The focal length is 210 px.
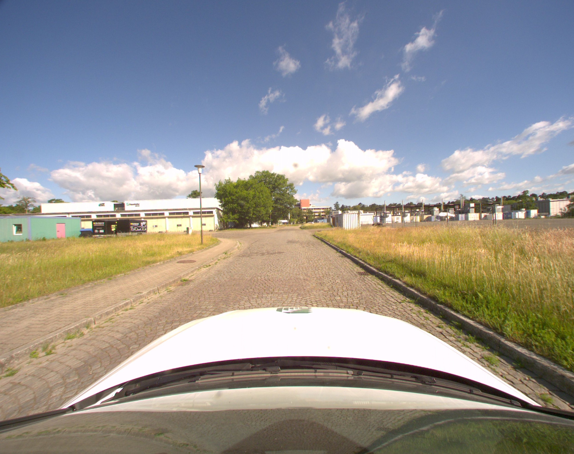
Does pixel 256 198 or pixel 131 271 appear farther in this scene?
pixel 256 198

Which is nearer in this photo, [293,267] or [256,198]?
[293,267]

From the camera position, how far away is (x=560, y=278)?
3.63 metres

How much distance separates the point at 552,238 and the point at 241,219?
51995 mm

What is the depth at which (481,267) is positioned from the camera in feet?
15.0

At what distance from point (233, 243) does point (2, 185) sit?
12.6 meters

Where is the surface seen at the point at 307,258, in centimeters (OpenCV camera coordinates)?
(73, 138, 930)

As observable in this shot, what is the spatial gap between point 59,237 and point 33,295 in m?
32.6

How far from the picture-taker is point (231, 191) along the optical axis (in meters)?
49.9

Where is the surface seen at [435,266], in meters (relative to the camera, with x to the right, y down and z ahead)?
(3.43, 0.95, 5.09)

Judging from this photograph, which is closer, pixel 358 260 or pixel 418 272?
pixel 418 272

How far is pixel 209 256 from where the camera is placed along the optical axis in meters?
10.3

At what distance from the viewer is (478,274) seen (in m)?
4.24

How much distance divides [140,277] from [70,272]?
1.64 m

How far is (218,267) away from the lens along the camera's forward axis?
26.1 ft

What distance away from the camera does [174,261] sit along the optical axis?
912 centimetres

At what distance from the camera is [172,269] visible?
7.39 metres

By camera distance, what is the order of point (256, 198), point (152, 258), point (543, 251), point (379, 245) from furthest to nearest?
point (256, 198) → point (379, 245) → point (152, 258) → point (543, 251)

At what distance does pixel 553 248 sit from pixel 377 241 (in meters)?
5.85

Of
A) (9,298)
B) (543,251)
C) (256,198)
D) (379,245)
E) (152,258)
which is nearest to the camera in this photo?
(9,298)

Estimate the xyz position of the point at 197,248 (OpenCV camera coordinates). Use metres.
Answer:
(-5.33, 1.30, 12.21)

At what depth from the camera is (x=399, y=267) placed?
19.8 feet

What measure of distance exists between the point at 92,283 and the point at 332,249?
1034 cm
